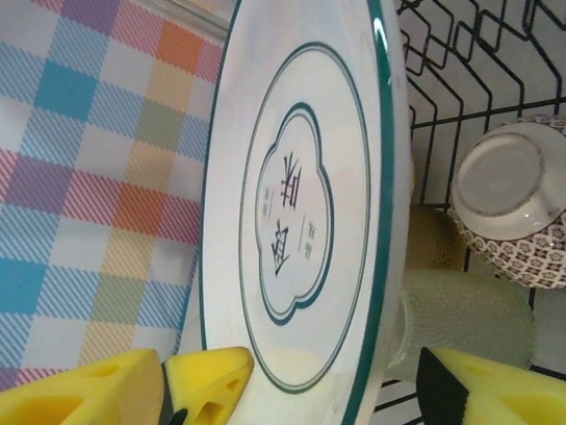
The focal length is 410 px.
Prompt: If air were blown at the patterned bowl at (536, 188) from the photo's middle outward, which way would the patterned bowl at (536, 188) be pushed, right or left?
Response: Right.

Prompt: Hit the patterned bowl at (536, 188) from its right side, as seen in the image: would it move toward the picture's middle?
Response: Yes.

